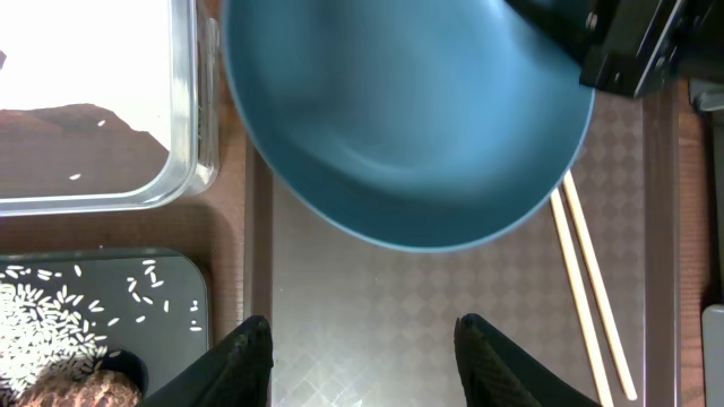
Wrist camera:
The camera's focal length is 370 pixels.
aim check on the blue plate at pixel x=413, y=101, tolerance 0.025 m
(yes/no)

No

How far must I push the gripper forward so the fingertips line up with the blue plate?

0.18 m

